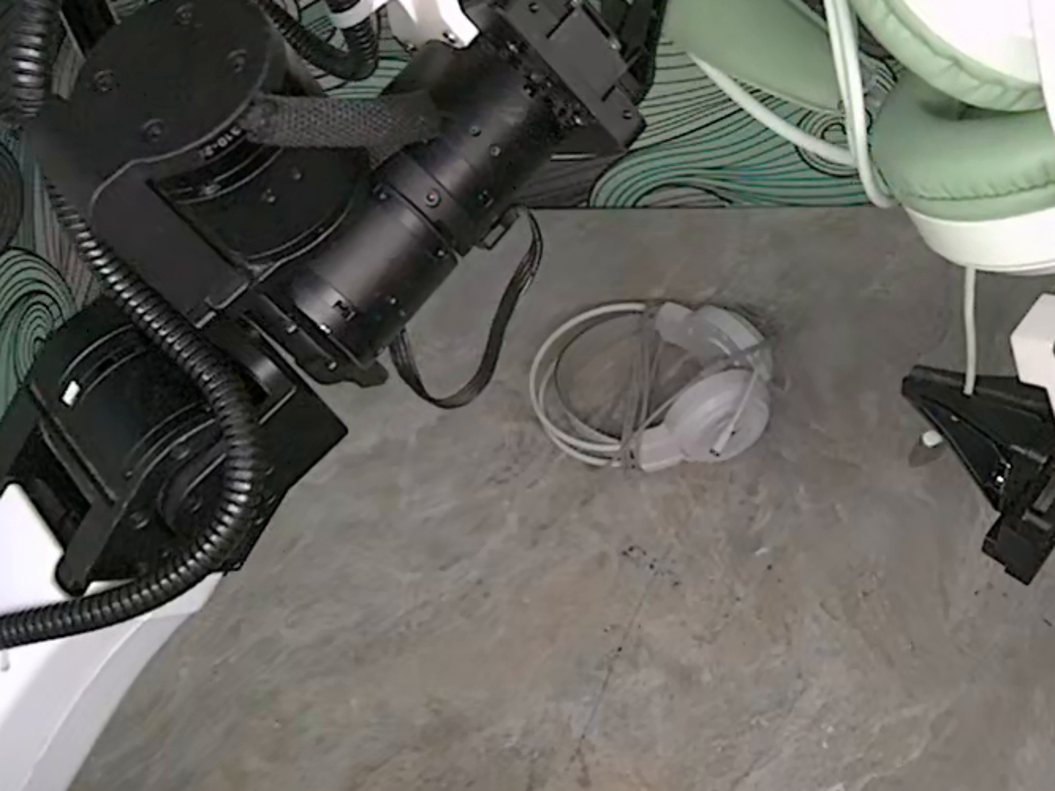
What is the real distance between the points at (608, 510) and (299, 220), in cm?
72.3
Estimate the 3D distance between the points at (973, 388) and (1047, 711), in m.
0.456
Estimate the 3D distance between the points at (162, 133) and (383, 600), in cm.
73.8
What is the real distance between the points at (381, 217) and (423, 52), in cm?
6.4
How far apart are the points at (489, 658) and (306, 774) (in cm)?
15.7
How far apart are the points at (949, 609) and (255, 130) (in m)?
0.800
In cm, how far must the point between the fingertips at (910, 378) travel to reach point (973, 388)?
3.9
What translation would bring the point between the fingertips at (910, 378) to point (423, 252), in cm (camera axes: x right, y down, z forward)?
-20.1, -5.4, -22.3
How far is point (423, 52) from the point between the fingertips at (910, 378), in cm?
31.5
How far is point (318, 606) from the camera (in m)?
0.953
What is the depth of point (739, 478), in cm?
103.1
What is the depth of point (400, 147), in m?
0.362
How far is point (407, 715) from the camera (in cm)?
88.9
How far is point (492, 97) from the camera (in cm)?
37.2
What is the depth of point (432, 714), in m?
0.891
